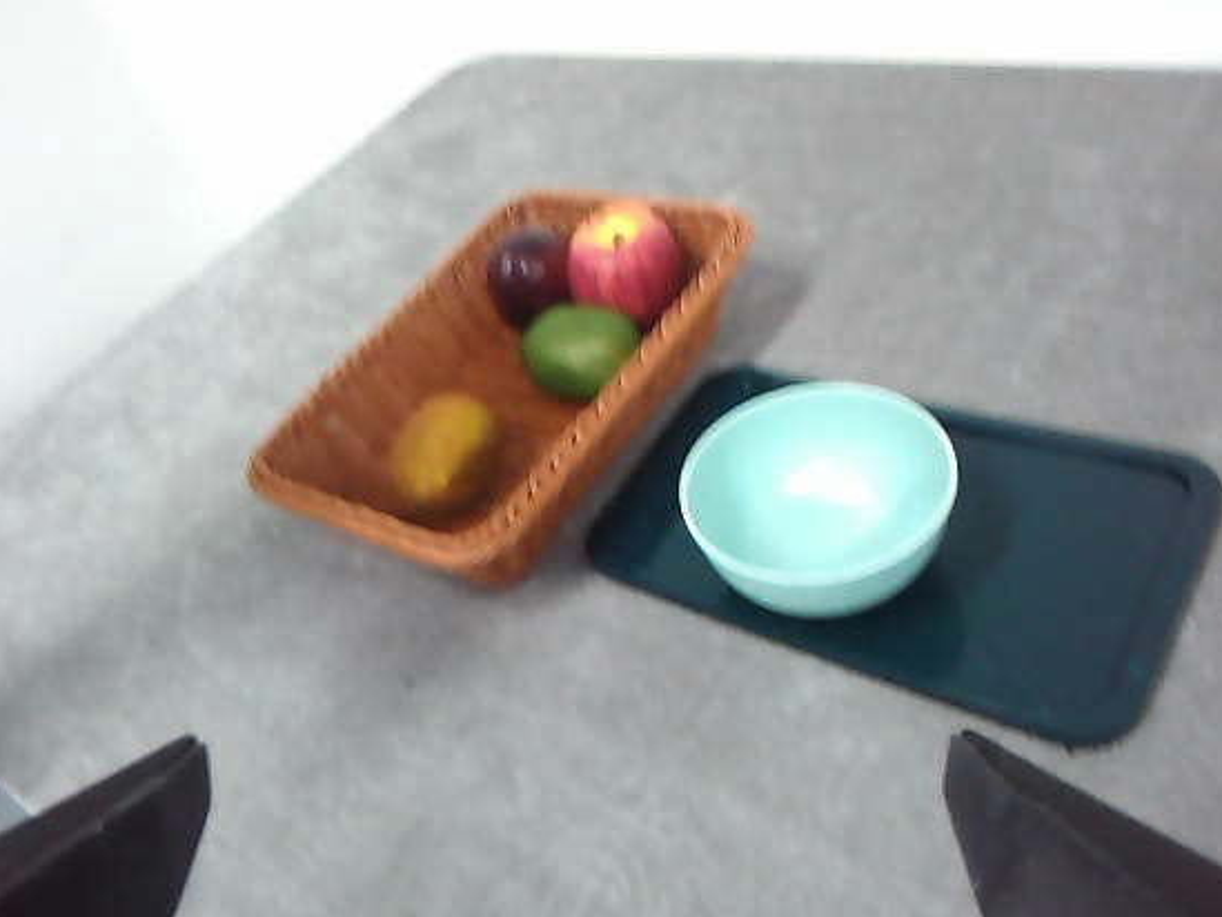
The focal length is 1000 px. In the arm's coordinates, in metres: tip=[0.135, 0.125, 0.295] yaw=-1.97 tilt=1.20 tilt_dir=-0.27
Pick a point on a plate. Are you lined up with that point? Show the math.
Plate: pixel (1094, 573)
Where the gripper would land if it went straight down: below the picture
Offset right in the picture ≈ 0.146 m
Offset up in the picture ≈ 0.235 m
Picture right, in the arm's axes = (cos(yaw), sin(yaw)) = (cos(-1.97), sin(-1.97)) = (-0.389, -0.921)
Picture up, in the arm's axes = (-sin(yaw), cos(yaw)) = (0.921, -0.389)
Move = offset right × picture right + offset up × picture up = 0.146 × (-0.389, -0.921) + 0.235 × (0.921, -0.389) = (0.160, -0.226) m
Target = tip + move = (0.135, 0.125) + (0.160, -0.226) = (0.295, -0.101) m
Length of the move = √(0.160² + (-0.226)²) = 0.277 m
Lined up (within 0.02 m)? 0.277 ≥ 0.02, so no
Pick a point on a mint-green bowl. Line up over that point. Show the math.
Mint-green bowl: pixel (820, 497)
Where the gripper would land if it went straight down: below the picture
Offset right in the picture ≈ 0.042 m
Offset up in the picture ≈ 0.301 m
Picture right, in the arm's axes = (cos(yaw), sin(yaw)) = (cos(-1.97), sin(-1.97)) = (-0.389, -0.921)
Picture up, in the arm's axes = (-sin(yaw), cos(yaw)) = (0.921, -0.389)
Move = offset right × picture right + offset up × picture up = 0.042 × (-0.389, -0.921) + 0.301 × (0.921, -0.389) = (0.261, -0.156) m
Target = tip + move = (0.135, 0.125) + (0.261, -0.156) = (0.396, -0.031) m
Length of the move = √(0.261² + (-0.156)²) = 0.304 m
Already lined up (within 0.02 m)? 0.304 ≥ 0.02, so no
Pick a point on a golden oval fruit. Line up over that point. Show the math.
Golden oval fruit: pixel (444, 450)
Where the gripper would land if it went straight down: below the picture
Offset right in the picture ≈ -0.144 m
Offset up in the picture ≈ 0.351 m
Picture right, in the arm's axes = (cos(yaw), sin(yaw)) = (cos(-1.97), sin(-1.97)) = (-0.389, -0.921)
Picture up, in the arm's axes = (-sin(yaw), cos(yaw)) = (0.921, -0.389)
Move = offset right × picture right + offset up × picture up = -0.144 × (-0.389, -0.921) + 0.351 × (0.921, -0.389) = (0.379, -0.004) m
Target = tip + move = (0.135, 0.125) + (0.379, -0.004) = (0.514, 0.121) m
Length of the move = √(0.379² + (-0.004)²) = 0.379 m
Already lined up (within 0.02 m)? 0.379 ≥ 0.02, so no
